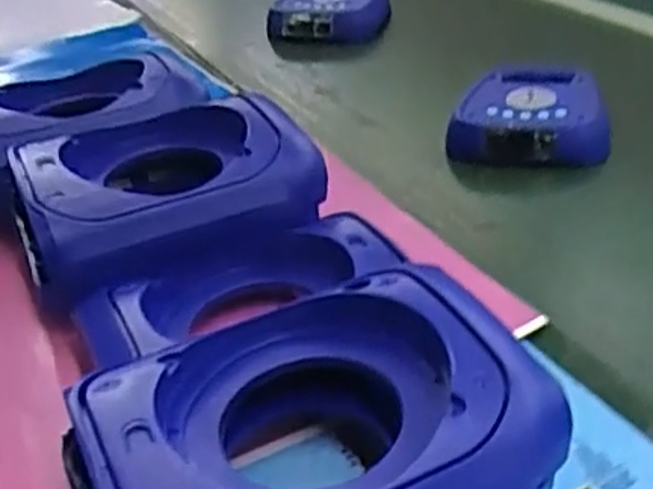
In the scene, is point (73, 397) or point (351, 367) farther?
point (351, 367)

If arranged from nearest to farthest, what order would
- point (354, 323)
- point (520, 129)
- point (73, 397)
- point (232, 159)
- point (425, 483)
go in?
point (425, 483) → point (73, 397) → point (354, 323) → point (232, 159) → point (520, 129)

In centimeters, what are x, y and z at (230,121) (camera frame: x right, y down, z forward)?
(-8.3, -10.8, 76.6)

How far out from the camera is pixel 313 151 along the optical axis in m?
0.70

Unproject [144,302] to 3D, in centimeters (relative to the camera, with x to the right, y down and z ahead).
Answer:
(-12.2, 4.0, 58.9)

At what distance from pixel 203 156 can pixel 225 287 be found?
0.17 meters

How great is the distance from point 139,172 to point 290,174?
186 mm

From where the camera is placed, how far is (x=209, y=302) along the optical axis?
629 millimetres

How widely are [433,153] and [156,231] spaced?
0.36 m

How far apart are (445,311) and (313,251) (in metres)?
0.21

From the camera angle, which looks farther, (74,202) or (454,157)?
(454,157)

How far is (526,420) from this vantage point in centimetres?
40.9

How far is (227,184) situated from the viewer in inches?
26.31

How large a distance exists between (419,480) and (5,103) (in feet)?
2.04

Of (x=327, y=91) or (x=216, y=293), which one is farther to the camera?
(x=327, y=91)

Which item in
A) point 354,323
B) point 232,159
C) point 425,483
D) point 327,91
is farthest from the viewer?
point 327,91

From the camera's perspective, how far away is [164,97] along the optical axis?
82.6 cm

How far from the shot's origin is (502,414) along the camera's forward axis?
401mm

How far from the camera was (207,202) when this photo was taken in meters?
0.66

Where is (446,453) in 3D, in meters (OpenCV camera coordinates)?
(0.056, 0.098, 0.385)

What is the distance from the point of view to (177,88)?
83.8 cm

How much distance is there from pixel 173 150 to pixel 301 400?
34.4 cm

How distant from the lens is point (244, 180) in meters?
0.68
